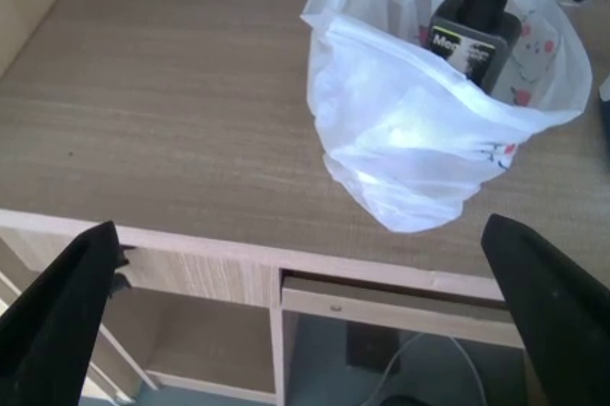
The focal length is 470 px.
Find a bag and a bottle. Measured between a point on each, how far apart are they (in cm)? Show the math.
Bag: pixel (420, 137), depth ~ 32.2 cm
Bottle: pixel (475, 31), depth ~ 34.7 cm
Offset across the image ~ 10.0 cm
Depth offset = 34.7 - 32.2 = 2.5 cm
Distance = sqrt(offset across the image**2 + depth offset**2) = sqrt(10.0**2 + 2.5**2) = 10.3 cm
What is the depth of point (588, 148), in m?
0.419
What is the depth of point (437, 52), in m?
0.376
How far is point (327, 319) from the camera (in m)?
1.099
